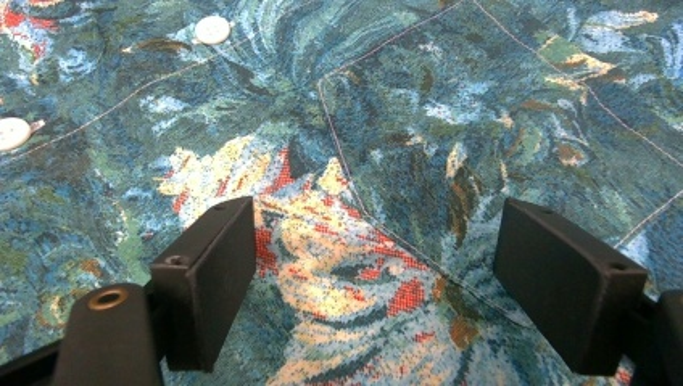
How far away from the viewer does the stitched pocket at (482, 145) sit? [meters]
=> 0.126 m
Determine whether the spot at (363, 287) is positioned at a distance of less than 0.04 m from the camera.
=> No
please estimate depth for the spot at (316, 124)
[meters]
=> 0.127 m
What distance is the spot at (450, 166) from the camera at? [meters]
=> 0.117 m
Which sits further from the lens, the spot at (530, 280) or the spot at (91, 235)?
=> The spot at (91, 235)
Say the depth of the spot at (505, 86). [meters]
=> 0.138 m
